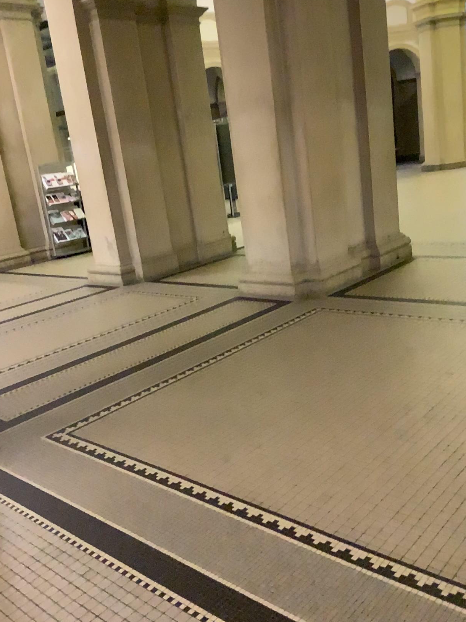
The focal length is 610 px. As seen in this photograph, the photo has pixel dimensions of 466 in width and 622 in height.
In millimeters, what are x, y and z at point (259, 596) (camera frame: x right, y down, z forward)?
(86, 924, 1979)

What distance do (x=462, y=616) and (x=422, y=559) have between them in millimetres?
267

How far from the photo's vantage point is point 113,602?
6.68 ft

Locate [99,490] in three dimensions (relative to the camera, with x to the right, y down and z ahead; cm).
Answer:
(-60, 81, 274)

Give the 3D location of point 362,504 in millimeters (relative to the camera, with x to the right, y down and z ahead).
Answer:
(504, 753, 2376)

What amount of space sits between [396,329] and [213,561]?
265 cm

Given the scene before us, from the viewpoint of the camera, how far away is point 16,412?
12.3 ft

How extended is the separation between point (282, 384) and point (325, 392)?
312 millimetres

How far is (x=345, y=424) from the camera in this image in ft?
10.0

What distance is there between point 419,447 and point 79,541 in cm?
151

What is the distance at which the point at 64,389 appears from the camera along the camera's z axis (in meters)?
4.05

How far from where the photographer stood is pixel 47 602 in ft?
6.82

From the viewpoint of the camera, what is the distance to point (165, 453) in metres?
3.03

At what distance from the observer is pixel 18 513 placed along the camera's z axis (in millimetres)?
2637

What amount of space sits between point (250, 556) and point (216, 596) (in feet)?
0.74

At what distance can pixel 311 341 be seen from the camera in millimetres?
4360

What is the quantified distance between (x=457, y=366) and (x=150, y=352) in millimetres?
2166

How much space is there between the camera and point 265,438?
3033 mm
